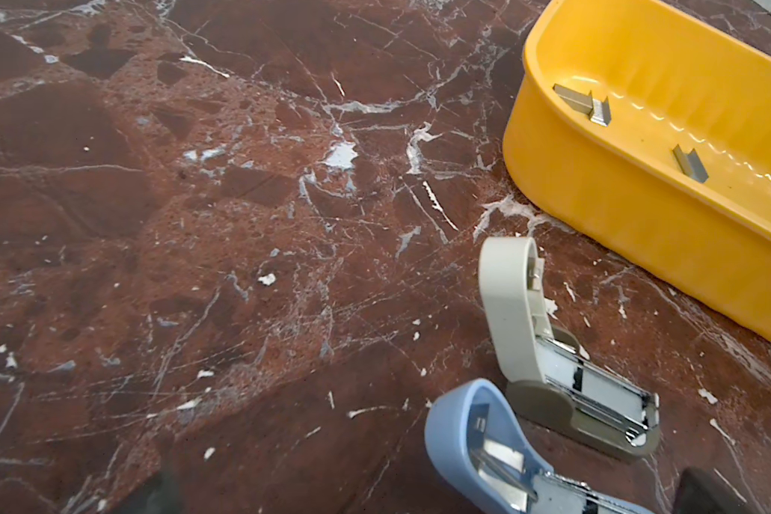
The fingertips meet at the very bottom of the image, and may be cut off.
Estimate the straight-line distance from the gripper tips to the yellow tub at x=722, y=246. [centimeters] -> roughly 19.2 centimeters
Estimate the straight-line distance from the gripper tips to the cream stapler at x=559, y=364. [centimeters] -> roughly 11.6 centimeters
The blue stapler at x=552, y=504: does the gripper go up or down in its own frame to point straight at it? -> down
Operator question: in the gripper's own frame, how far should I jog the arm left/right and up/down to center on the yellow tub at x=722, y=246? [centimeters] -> right: 13.5 centimeters, down: 2.7 centimeters
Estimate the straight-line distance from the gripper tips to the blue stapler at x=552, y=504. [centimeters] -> roughly 9.6 centimeters
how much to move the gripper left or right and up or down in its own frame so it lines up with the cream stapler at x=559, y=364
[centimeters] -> right: 5.4 centimeters, down: 5.1 centimeters
